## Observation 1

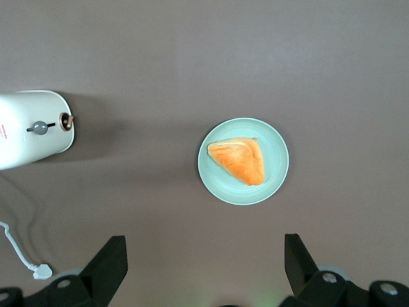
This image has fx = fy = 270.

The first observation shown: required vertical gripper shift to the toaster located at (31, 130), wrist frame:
up: 0.032 m
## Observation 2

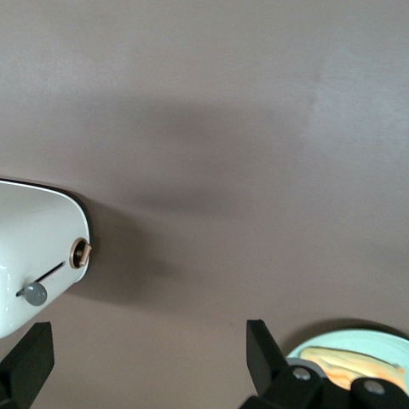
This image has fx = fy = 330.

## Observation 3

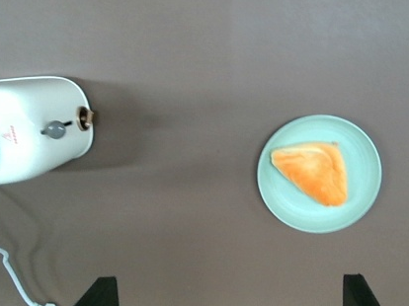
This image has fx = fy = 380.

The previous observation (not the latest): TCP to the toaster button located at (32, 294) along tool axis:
0.157 m
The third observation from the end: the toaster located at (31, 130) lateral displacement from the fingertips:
left: 0.321 m
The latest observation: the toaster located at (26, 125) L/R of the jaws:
left
